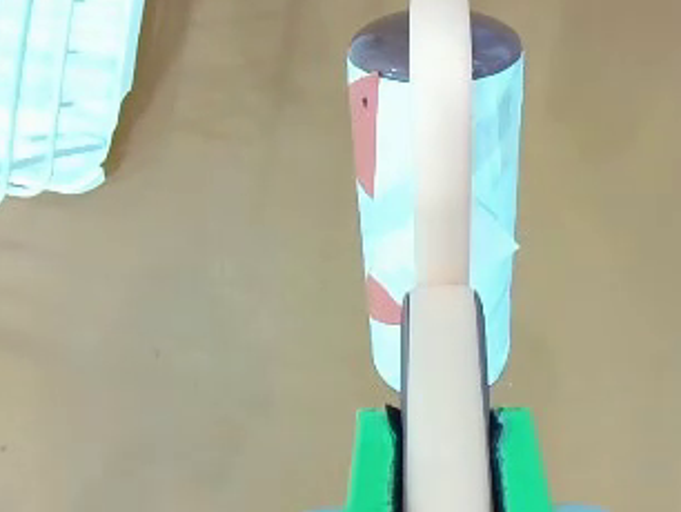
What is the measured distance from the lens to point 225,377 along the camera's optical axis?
44.7cm

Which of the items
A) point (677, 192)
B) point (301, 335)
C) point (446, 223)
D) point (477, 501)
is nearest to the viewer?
point (477, 501)

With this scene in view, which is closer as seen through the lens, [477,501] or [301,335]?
[477,501]

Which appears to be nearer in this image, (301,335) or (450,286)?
(450,286)

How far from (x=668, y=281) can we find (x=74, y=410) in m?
0.35

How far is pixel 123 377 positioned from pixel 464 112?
1.155ft

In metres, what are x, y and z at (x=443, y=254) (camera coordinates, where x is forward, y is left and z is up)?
(0.162, -0.021, 0.000)

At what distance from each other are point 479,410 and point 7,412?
41.9 cm

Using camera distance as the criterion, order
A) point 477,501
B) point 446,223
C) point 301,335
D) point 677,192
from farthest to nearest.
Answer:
point 301,335, point 677,192, point 446,223, point 477,501

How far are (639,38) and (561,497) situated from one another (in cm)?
25.6

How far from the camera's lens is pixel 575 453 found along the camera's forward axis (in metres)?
0.42

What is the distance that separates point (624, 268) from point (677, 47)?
0.12 metres

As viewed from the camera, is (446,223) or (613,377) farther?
(613,377)

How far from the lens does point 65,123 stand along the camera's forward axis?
1.407ft

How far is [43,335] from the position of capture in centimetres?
46.1

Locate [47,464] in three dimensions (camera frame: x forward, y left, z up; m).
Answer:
(0.483, 0.190, -0.130)

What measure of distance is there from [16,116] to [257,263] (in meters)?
0.16

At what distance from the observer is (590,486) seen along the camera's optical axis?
429 mm

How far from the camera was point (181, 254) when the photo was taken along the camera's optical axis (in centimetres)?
43.5

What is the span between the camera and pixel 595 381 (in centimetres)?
41.4

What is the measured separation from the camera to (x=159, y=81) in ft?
1.36

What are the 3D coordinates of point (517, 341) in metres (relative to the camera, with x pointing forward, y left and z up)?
(0.415, -0.092, -0.045)

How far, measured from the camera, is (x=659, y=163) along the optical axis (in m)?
0.38
